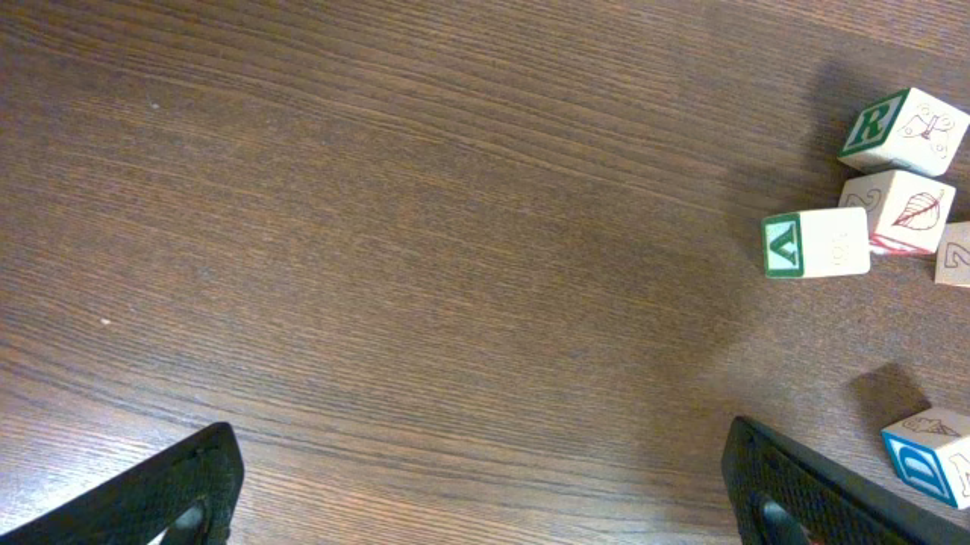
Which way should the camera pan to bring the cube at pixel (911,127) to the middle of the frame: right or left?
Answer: Right
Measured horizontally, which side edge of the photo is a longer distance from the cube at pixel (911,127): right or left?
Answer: Left
